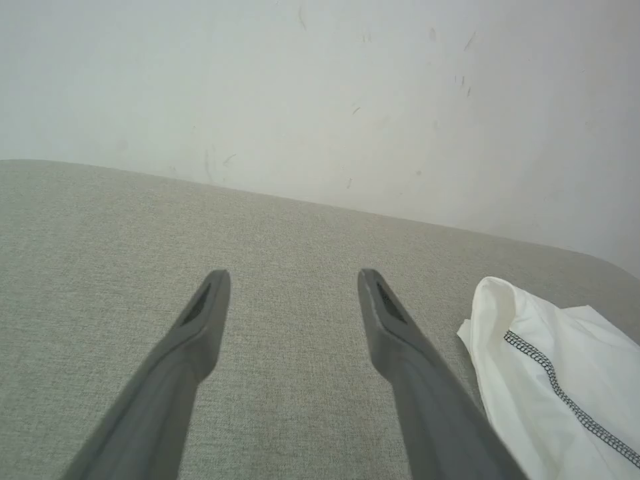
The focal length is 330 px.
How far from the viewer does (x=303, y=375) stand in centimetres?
21.5

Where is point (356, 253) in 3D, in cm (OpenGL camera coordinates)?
(3.8, -1.5, -35.5)

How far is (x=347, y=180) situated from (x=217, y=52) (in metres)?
0.303

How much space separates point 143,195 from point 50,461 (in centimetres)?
28.2

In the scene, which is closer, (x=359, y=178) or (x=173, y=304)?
(x=173, y=304)

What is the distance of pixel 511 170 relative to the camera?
647mm

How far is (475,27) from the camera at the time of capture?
0.498 m

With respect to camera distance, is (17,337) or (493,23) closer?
(17,337)

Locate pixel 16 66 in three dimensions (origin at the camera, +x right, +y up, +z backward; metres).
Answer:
(-0.460, 0.263, -0.453)

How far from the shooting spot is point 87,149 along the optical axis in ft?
1.758

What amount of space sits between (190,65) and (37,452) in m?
0.502

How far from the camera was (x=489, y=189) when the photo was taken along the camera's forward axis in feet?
2.187

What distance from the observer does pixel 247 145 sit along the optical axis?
563 millimetres

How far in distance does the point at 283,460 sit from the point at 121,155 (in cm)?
55.9

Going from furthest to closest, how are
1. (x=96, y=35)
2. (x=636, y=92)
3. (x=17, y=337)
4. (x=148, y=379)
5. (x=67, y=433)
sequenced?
1. (x=636, y=92)
2. (x=96, y=35)
3. (x=17, y=337)
4. (x=67, y=433)
5. (x=148, y=379)

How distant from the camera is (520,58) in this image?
531mm

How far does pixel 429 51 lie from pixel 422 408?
576 mm

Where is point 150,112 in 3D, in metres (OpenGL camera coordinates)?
(-0.276, 0.207, -0.516)

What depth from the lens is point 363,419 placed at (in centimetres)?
20.4

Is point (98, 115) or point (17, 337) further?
point (98, 115)

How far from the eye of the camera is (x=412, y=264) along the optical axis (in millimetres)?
366

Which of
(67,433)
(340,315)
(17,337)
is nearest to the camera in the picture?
(67,433)

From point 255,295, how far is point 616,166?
2.596 ft
